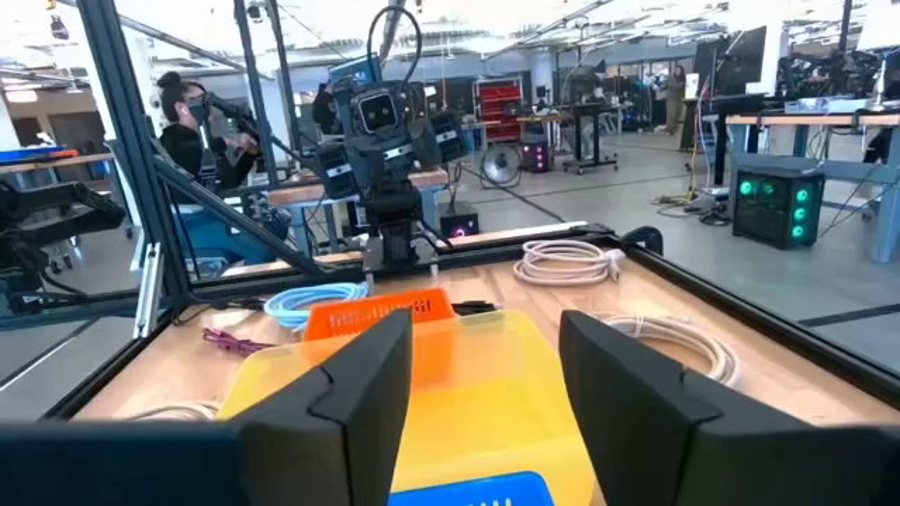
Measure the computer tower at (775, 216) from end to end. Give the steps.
Actual size: about 50.7 cm
Edge pixels: (772, 245), (782, 171)
Size in the image = sqrt((782 - 772)^2 + (245 - 171)^2) = 75 px
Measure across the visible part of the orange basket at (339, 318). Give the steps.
Actual size: about 15.8 cm
Edge pixels: (309, 324), (449, 301)
Size in the image = sqrt((449 - 309)^2 + (324 - 301)^2) = 142 px
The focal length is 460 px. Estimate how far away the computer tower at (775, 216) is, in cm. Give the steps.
Depth = focal length * actual size / size in the image = 460 * 50.7 / 75 = 311.0 cm
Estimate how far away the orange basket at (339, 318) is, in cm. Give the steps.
Depth = focal length * actual size / size in the image = 460 * 15.8 / 142 = 51.2 cm
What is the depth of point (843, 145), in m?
3.27
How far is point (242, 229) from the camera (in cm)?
72.6
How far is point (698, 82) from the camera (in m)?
4.15
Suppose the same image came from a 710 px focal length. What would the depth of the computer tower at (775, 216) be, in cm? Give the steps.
Depth = focal length * actual size / size in the image = 710 * 50.7 / 75 = 480.0 cm
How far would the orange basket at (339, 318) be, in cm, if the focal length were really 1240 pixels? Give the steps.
Depth = focal length * actual size / size in the image = 1240 * 15.8 / 142 = 138.0 cm
